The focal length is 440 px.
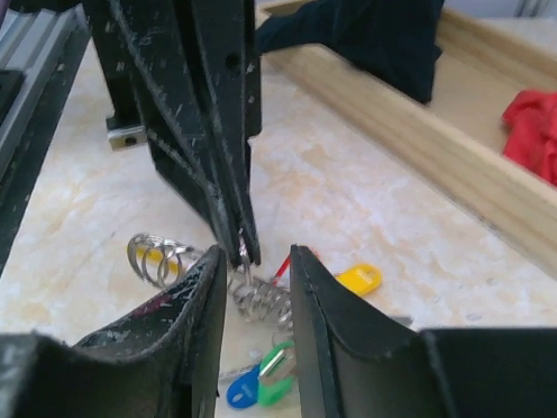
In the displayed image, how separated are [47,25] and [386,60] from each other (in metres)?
0.457

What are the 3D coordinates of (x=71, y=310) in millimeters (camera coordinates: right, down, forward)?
(-132, 65, 278)

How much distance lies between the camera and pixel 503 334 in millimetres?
35

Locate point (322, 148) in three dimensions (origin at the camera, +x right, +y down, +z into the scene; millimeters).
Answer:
(42, -57, 415)

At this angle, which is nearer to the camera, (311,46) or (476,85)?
(311,46)

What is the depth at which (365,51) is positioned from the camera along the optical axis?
0.403 m

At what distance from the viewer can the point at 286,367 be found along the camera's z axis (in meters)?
0.234

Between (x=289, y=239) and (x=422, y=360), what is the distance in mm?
292

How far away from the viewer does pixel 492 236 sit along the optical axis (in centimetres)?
34.6

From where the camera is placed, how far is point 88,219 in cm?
33.5

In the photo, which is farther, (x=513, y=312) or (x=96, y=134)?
(x=96, y=134)

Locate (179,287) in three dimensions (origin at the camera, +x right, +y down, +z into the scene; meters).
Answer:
(-0.023, 0.018, 0.104)

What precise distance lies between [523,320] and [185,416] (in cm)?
28.3

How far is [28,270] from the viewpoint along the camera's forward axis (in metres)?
0.299

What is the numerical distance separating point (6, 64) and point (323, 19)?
36.8cm

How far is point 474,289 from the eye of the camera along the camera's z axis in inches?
12.16

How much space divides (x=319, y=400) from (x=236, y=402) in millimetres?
166

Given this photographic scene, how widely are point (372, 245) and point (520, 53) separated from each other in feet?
1.096

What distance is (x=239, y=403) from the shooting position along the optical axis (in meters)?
0.238

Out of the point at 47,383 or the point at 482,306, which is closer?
the point at 47,383

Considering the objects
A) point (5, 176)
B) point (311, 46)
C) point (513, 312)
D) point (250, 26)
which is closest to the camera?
point (250, 26)

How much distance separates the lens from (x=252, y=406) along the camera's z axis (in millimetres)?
244

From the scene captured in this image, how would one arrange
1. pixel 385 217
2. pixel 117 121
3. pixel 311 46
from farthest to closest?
1. pixel 311 46
2. pixel 385 217
3. pixel 117 121
